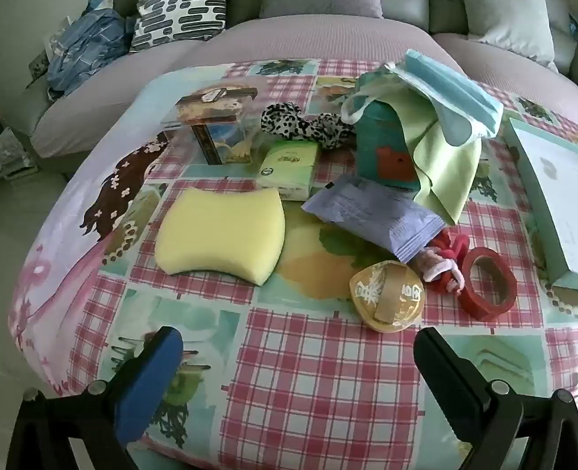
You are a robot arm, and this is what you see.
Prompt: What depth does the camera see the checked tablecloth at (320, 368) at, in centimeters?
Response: 15.8 centimeters

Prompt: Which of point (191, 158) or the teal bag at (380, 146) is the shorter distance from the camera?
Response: the teal bag at (380, 146)

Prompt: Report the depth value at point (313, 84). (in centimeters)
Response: 36.4 centimeters

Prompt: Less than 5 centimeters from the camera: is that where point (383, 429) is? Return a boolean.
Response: false

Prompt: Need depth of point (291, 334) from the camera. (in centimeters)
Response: 17.5 centimeters

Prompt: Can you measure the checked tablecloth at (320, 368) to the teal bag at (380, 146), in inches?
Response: 6.6 inches

